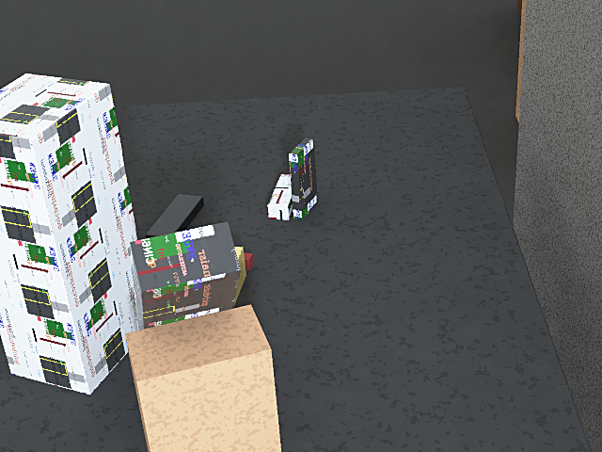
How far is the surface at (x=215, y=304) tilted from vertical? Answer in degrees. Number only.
38
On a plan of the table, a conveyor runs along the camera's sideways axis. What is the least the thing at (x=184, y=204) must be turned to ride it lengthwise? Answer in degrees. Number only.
73
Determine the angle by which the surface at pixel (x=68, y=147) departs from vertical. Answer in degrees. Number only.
0
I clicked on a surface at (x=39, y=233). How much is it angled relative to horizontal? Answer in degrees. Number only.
90
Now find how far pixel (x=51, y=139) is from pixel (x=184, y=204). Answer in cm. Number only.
36
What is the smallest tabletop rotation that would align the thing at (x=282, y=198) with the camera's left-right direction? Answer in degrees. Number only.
79
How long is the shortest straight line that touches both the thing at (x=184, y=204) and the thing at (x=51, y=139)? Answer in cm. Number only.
12
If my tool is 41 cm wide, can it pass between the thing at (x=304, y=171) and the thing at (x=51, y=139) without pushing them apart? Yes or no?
no
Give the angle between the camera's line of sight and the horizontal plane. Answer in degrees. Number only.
32
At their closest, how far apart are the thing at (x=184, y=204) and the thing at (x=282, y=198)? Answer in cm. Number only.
8
